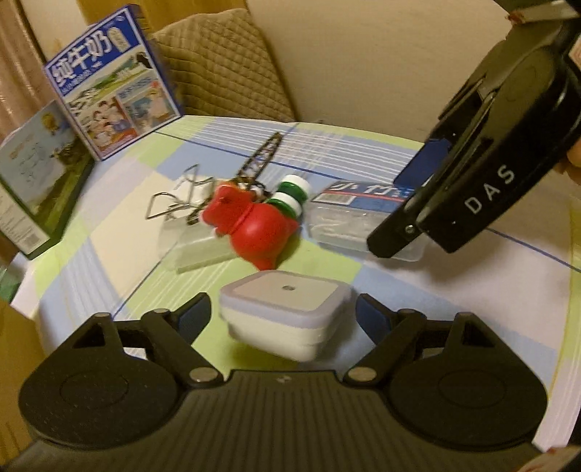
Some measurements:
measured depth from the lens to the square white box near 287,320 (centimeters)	11.5
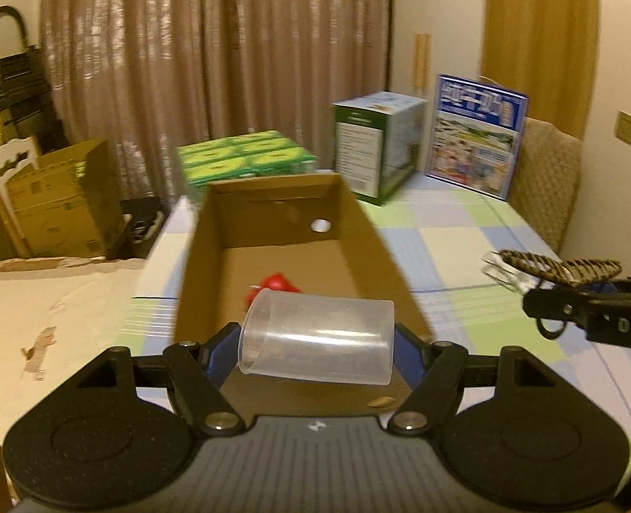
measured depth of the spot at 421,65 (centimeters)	98.2
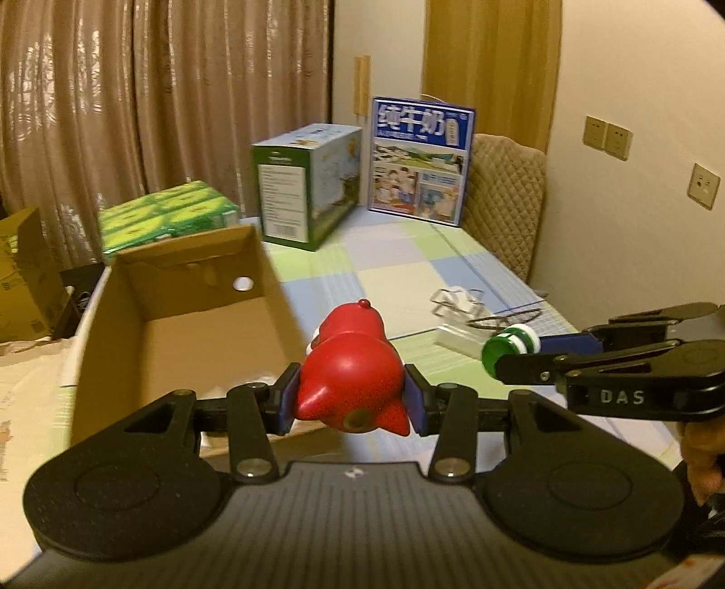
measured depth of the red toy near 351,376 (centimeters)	12.3
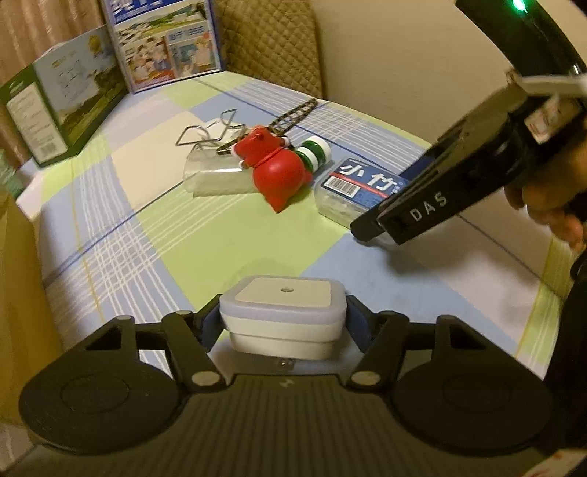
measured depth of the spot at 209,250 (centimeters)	22.3
